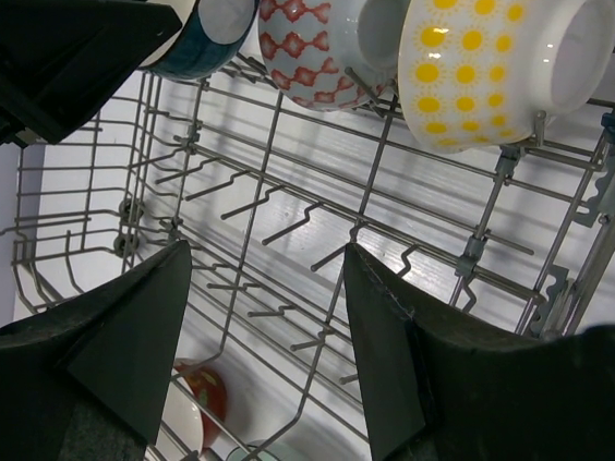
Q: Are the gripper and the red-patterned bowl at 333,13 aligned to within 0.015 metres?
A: No.
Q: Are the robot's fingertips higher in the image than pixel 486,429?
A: Yes.
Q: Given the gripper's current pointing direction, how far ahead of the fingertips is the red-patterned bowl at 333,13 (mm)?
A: 157
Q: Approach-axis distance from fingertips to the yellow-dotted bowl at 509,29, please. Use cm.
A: 8.8
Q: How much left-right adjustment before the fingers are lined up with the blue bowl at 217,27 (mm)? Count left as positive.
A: 31
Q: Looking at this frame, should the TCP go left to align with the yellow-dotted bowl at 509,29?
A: No.
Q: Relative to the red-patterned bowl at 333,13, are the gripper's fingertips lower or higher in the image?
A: Lower.
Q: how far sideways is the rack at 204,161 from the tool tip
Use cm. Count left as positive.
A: 7.5
